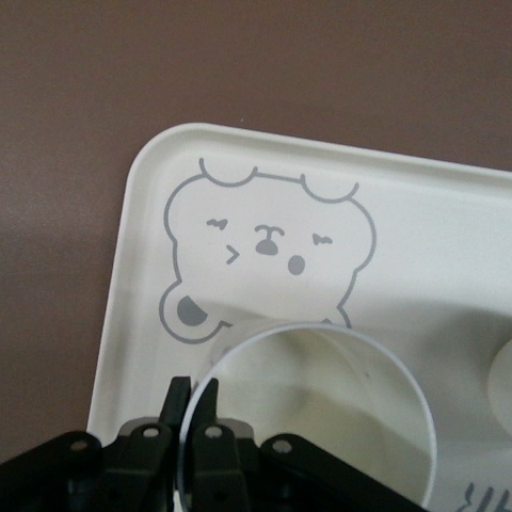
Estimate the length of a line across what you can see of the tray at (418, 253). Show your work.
Physical size ~ 18.9 cm
Edges: (111, 283), (500, 346)
Size in pixels = sqrt((500 - 111)**2 + (346 - 283)**2) = 394 px
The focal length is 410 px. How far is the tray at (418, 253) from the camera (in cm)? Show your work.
Distance = focal length * physical size / size in pixels = 410 * 18.9 / 394 = 19.7 cm
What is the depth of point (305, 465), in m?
0.102
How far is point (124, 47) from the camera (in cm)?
20.7
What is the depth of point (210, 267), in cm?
20.1
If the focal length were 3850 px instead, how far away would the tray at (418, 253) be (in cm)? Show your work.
Distance = focal length * physical size / size in pixels = 3850 * 18.9 / 394 = 184.7 cm
